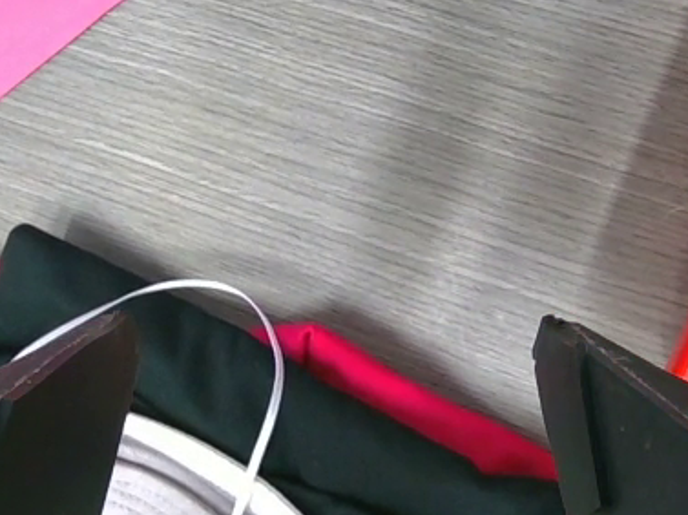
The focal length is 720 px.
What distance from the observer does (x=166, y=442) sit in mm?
271

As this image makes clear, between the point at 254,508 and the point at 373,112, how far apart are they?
0.151m

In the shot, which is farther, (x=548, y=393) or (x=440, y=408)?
(x=440, y=408)

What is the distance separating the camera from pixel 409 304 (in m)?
0.268

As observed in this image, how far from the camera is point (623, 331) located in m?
0.249

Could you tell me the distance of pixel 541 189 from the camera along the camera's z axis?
24.7 centimetres

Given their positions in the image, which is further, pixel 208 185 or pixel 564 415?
pixel 208 185

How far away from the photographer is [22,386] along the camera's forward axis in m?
0.102

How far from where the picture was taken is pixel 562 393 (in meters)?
0.138

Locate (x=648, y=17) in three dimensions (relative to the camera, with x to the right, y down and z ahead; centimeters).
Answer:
(9.8, -7.8, 22.8)

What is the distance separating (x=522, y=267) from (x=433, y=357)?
0.048m

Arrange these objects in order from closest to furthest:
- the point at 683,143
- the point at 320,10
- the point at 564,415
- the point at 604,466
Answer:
the point at 604,466 → the point at 564,415 → the point at 683,143 → the point at 320,10

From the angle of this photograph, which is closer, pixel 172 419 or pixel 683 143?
pixel 683 143

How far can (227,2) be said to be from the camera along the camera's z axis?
266 millimetres

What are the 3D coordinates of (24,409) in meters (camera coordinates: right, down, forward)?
(-0.045, 0.022, 0.101)

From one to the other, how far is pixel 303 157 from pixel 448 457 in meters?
0.119

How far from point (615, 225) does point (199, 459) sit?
172 mm

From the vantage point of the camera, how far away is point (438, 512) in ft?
0.778

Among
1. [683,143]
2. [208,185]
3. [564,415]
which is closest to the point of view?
[564,415]

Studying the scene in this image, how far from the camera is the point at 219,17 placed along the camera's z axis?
26.8cm

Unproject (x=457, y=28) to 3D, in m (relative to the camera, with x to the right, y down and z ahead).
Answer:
(0.039, -0.079, 0.245)

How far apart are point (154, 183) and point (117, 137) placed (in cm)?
2.4

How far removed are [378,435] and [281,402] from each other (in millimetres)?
36
